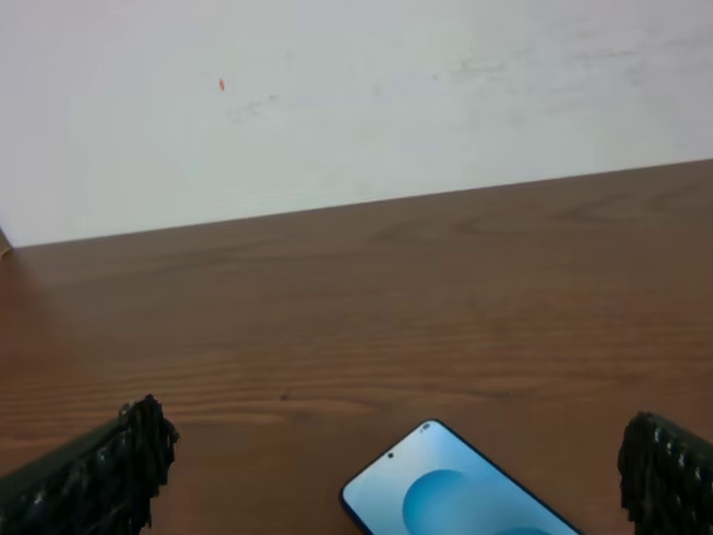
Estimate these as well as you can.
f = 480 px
| closest to lens, the spot at pixel (x=410, y=110) or the spot at pixel (x=583, y=300) | spot at pixel (x=583, y=300) |
| the spot at pixel (x=553, y=378) vs the spot at pixel (x=340, y=208) closest | spot at pixel (x=553, y=378) |
| viewer distance to the spot at pixel (x=266, y=251) (cm) | 55.2 |
| the spot at pixel (x=522, y=366) depth value (cm) | 32.9 |
| distance from the spot at pixel (x=553, y=378) to the spot at pixel (x=689, y=231) (cm) | 24.8 |
| point-to-point distance the spot at pixel (x=410, y=110)–the spot at pixel (x=522, y=366) (cm) | 34.8 |
